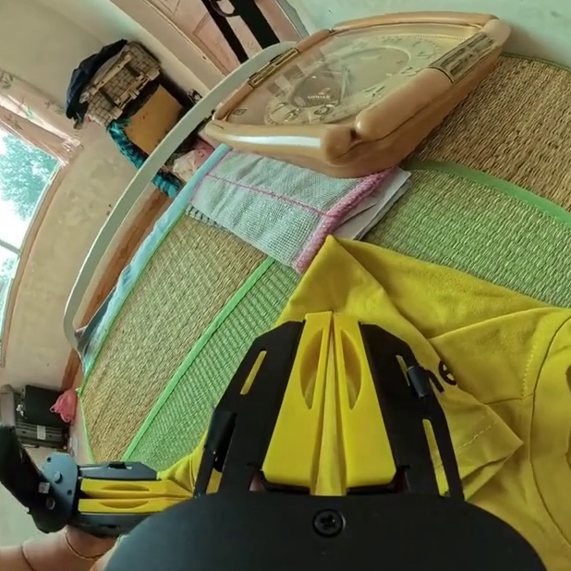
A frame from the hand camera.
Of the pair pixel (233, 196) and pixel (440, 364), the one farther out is pixel (233, 196).
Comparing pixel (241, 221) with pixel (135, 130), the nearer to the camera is pixel (241, 221).
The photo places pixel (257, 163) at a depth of 33.2 centimetres.
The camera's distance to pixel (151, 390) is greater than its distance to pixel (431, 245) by 15.5 centimetres.
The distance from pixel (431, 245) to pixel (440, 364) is 9.0 centimetres.
